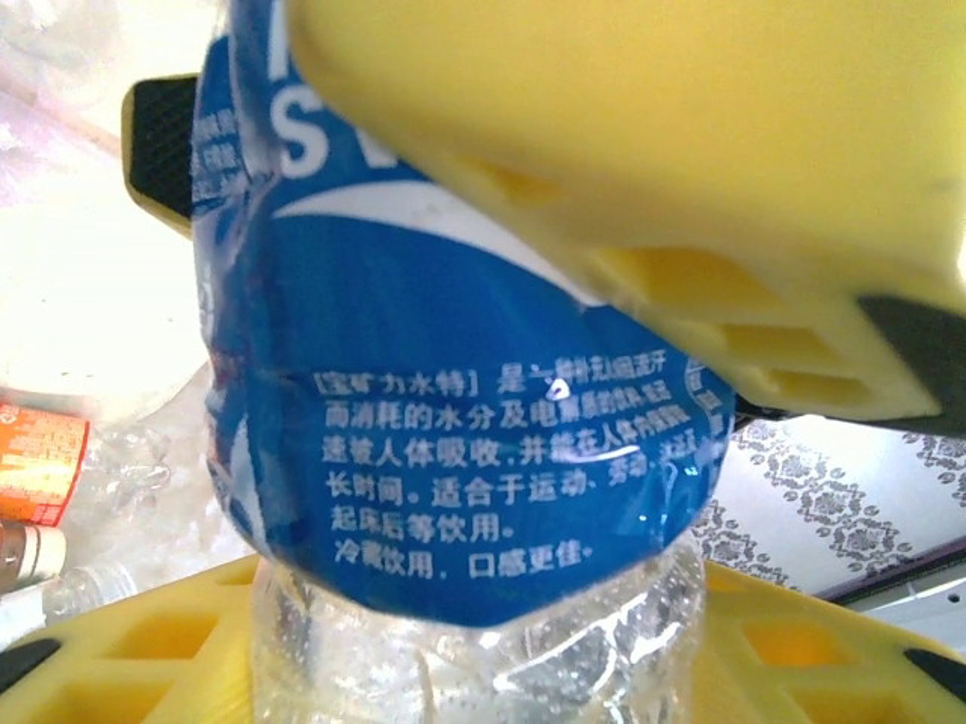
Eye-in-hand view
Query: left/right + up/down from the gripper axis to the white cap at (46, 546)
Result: 8.4 in left, then 5.4 in down.
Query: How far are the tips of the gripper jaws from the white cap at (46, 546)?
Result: 11.6 in.
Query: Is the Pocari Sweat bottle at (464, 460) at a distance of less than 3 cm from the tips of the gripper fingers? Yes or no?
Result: No.
